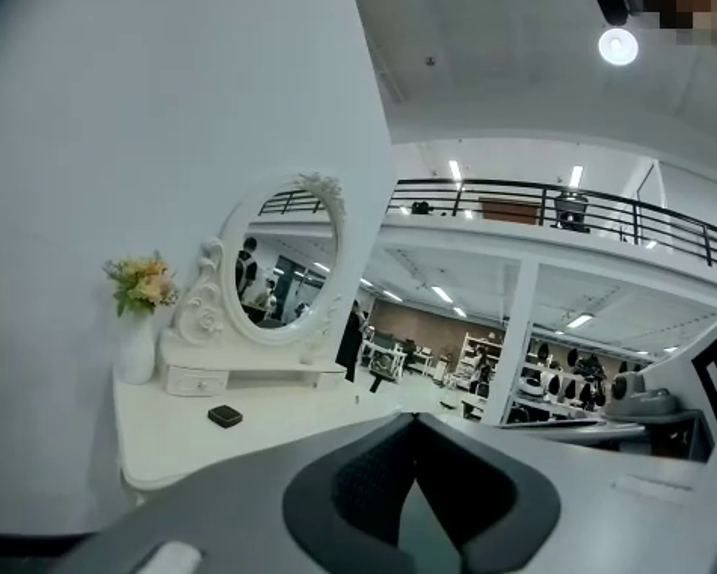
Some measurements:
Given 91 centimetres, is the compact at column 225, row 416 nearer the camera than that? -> yep
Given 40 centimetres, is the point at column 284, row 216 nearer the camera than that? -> nope
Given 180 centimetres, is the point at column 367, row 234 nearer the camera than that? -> yep
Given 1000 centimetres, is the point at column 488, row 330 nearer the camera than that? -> yep
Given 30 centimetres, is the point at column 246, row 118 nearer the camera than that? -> nope
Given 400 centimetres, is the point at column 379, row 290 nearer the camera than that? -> nope
